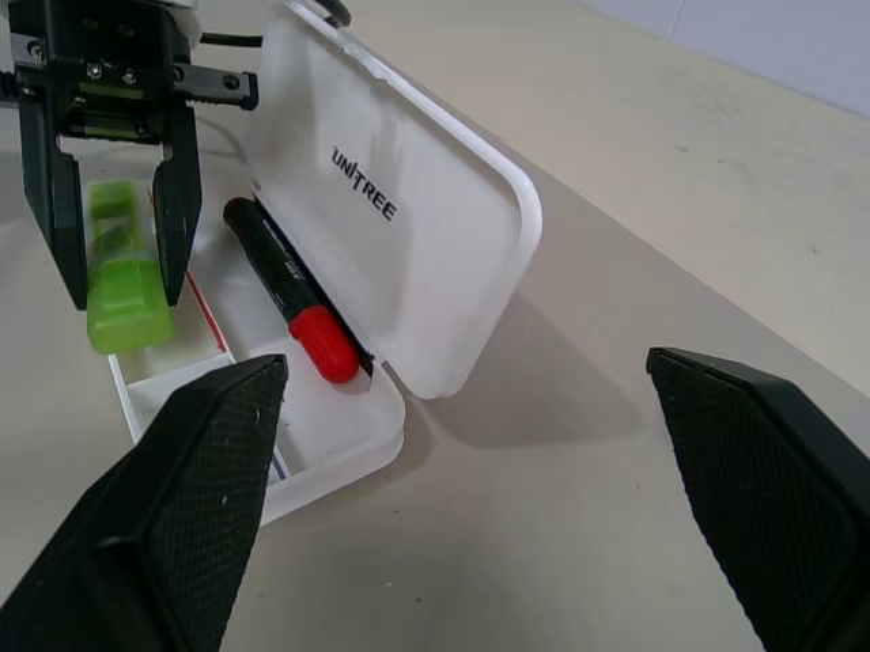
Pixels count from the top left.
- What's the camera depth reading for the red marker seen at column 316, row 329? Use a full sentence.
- Along the camera's viewing axis, the red marker seen at column 316, row 329 is 202 millimetres out.
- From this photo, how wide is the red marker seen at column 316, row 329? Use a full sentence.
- The width of the red marker seen at column 316, row 329 is 16 millimetres.
